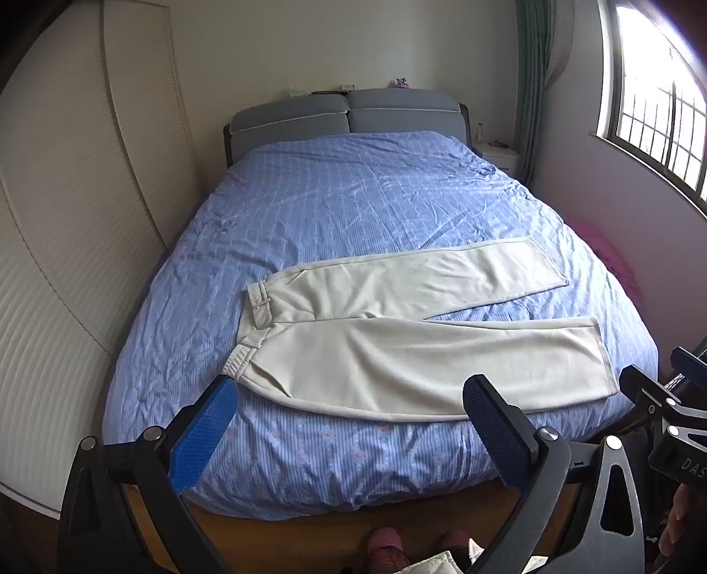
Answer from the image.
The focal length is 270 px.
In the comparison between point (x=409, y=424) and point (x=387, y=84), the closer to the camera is point (x=409, y=424).
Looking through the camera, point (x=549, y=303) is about 23.4 inches away.
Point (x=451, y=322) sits 22.3 inches from the camera.
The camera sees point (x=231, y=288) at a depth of 28.4 inches.
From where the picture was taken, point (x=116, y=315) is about 41.2 inches away.
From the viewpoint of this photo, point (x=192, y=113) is 63.7 inches away.
